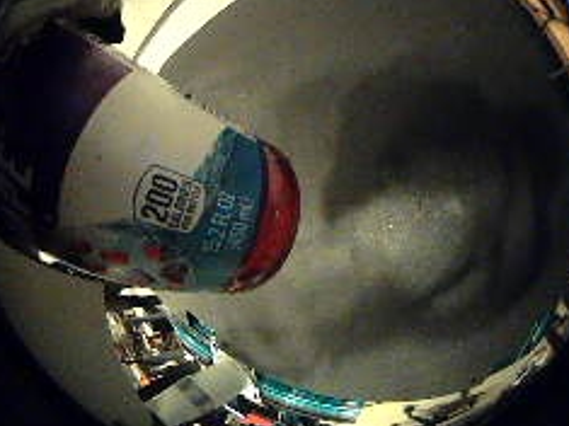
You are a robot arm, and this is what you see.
* **depth of the spot at pixel x=354, y=127:** 172 millimeters
* **depth of the spot at pixel x=439, y=146:** 129 millimeters
* **depth of the spot at pixel x=347, y=306:** 183 millimeters
* **depth of the spot at pixel x=311, y=131:** 199 millimeters
* **depth of the spot at pixel x=429, y=8:** 90 millimeters
* **depth of the spot at pixel x=299, y=156:** 210 millimeters
* **the spot at pixel x=420, y=202 camera depth:** 144 millimeters
* **true distance the spot at pixel x=347, y=306 to the spot at pixel x=354, y=127:** 188 millimeters
